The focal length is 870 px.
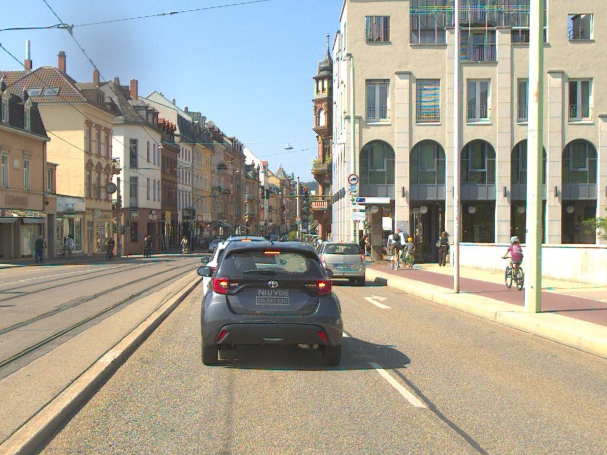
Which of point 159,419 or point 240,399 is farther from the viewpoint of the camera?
point 240,399

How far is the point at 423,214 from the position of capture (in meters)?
59.0

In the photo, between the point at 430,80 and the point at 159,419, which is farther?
the point at 430,80

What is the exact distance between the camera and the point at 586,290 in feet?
72.5

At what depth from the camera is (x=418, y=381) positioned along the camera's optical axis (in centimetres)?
961

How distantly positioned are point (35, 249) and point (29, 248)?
6.38 m

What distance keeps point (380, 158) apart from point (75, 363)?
41.2m

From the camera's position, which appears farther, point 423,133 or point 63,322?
point 423,133

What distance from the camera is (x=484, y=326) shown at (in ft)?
52.4

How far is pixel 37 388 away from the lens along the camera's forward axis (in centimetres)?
821

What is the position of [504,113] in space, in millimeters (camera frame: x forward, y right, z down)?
(49820, 11346, -6123)

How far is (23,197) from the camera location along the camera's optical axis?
57.3 m

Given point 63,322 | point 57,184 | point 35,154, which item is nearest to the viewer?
point 63,322

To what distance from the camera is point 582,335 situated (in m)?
13.1

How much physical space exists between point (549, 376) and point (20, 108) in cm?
5269

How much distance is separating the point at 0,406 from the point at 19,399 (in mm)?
362

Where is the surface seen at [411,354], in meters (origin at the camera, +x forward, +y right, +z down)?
(11.90, 1.47, 1.65)

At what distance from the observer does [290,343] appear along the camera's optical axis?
1117cm

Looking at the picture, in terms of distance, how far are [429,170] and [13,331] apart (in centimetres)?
3850

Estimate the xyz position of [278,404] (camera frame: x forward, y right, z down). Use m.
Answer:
(8.07, -0.23, 1.57)

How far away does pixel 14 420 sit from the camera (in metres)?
6.74

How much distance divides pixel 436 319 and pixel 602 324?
3.84 m

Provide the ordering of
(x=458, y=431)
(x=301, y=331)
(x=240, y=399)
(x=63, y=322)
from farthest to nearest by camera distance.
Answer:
(x=63, y=322) > (x=301, y=331) > (x=240, y=399) > (x=458, y=431)
